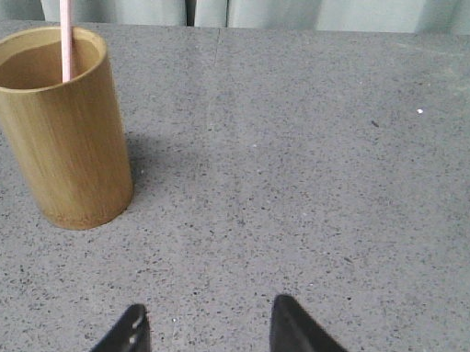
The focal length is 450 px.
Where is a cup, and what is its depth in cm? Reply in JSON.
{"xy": [63, 130], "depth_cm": 28.5}
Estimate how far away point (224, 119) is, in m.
0.46
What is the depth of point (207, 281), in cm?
32.6
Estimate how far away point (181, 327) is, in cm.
30.2
